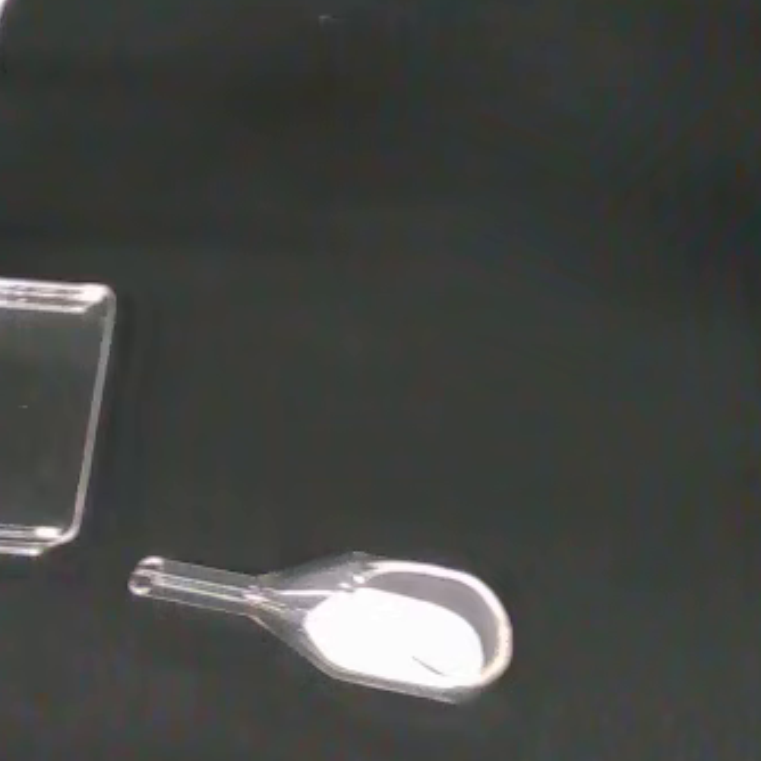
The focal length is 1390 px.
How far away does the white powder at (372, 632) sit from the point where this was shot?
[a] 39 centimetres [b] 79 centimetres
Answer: [a]
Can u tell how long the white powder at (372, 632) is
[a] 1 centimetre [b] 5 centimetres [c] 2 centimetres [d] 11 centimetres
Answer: [b]
